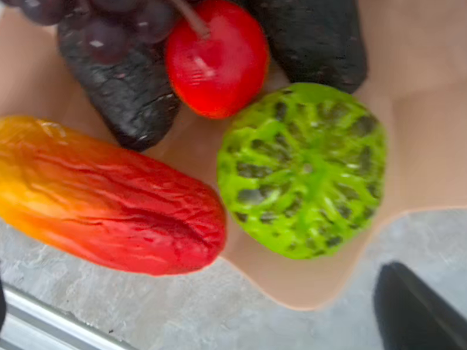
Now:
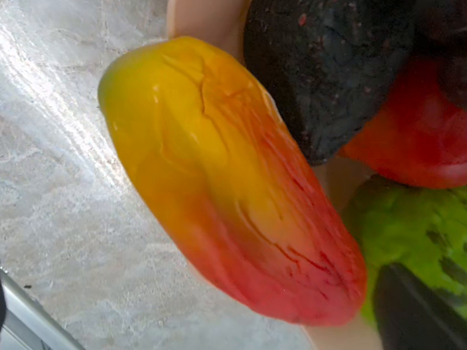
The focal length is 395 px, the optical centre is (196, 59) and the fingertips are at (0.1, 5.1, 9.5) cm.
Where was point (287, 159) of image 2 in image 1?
[67, 158]
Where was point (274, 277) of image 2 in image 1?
[108, 242]
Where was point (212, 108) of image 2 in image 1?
out of view
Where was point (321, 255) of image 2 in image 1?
[128, 211]
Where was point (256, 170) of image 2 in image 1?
[20, 180]
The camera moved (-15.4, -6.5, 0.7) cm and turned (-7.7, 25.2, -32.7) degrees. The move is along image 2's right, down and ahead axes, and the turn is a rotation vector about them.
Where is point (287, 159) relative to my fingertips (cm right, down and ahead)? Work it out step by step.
Same point in image 1: (67, 158)
Lens distortion: small
Corrected for the turn = (67, 158) rotated by (7.7, -25.2, 32.7) degrees = (-195, -42)
Parallax in x = -195 - 287 = -482 px
Pixels from centre = -195 - 196 = -391 px
Depth = (focal length · move right - pixels from centre · move ahead) / parallax = (395 · (-15.4) - (-391) · 0.7) / (-482) = (-6083 - (-273.7)) / (-482) = -5809.3 / (-482) = 12.1 cm
Right of the camera ≈ 2.8 cm
Down from the camera ≈ 2.9 cm
From the fingertips = (right, down, depth) - fingertips = (2.8, 2.9, 12.1) - (0.1, 5.1, 9.5) = (2.7, -2.2, 2.6) cm
Between the fingers? no
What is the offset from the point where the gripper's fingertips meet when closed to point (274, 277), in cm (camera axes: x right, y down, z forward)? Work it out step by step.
Same point in image 1: (108, 242)
Lens distortion: small
Corrected for the turn = (108, 242) rotated by (7.7, -25.2, 32.7) degrees = (-191, 76)
Parallax in x = -191 - 274 = -465 px
Pixels from centre = -191 - 196 = -387 px
Depth = (focal length · move right - pixels from centre · move ahead) / parallax = (395 · (-15.4) - (-387) · 0.7) / (-465) = (-6083 - (-270.9)) / (-465) = -5812.1 / (-465) = 12.5 cm
Right of the camera ≈ 2.5 cm
Down from the camera ≈ 6.4 cm
From the fingertips = (right, down, depth) - fingertips = (2.5, 6.4, 12.5) - (0.1, 5.1, 9.5) = (2.4, 1.3, 3.0) cm
Between the fingers? no
